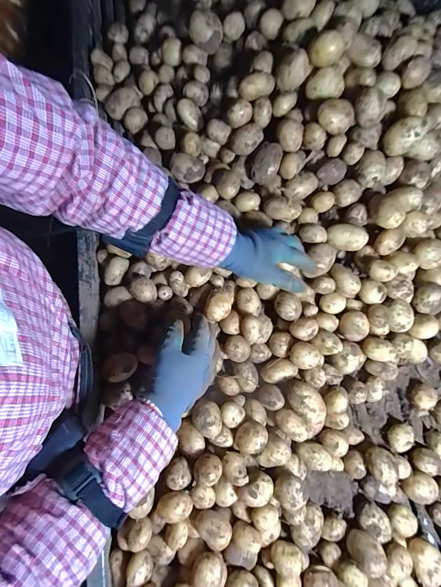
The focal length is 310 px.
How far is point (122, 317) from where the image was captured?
0.521m

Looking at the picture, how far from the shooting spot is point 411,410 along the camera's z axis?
0.567 metres

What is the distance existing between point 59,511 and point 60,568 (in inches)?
1.66

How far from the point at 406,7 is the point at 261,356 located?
1030 millimetres

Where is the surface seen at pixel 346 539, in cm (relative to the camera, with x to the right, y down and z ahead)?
(18.7, 37.6, 45.9)

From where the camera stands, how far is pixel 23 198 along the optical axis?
28.1 centimetres

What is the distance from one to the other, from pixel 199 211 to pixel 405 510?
0.548m

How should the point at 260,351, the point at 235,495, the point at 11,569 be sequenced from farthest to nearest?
the point at 260,351
the point at 235,495
the point at 11,569

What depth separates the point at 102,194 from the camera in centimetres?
32.9

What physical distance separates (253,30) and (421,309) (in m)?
0.614

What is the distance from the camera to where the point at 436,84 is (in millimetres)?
588

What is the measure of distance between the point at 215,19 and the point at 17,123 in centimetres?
60.6

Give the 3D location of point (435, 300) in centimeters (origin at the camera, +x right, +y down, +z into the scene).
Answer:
(35.6, 1.6, 55.4)

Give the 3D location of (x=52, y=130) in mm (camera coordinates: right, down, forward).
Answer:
(-141, -134, 249)

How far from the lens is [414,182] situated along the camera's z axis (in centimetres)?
56.5

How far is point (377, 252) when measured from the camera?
56.7 centimetres

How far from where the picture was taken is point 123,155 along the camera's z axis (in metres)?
0.326

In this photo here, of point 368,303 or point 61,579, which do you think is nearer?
point 61,579

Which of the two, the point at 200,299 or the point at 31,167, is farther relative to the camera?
the point at 200,299

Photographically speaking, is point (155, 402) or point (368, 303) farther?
point (368, 303)

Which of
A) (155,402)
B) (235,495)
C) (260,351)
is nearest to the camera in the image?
(155,402)

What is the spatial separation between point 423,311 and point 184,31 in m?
0.785

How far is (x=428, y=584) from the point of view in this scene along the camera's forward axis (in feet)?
1.482
